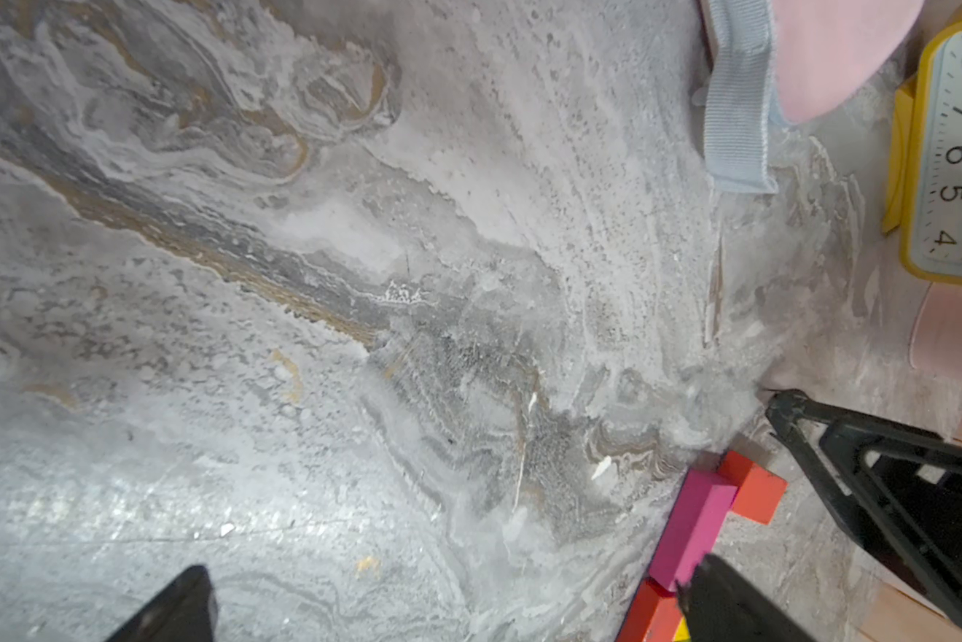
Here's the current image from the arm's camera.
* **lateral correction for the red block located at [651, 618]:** right
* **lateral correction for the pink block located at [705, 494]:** right
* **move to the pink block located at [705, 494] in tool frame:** 0.132 m right, 0.112 m down, 0.124 m forward
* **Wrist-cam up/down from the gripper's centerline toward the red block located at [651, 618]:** down
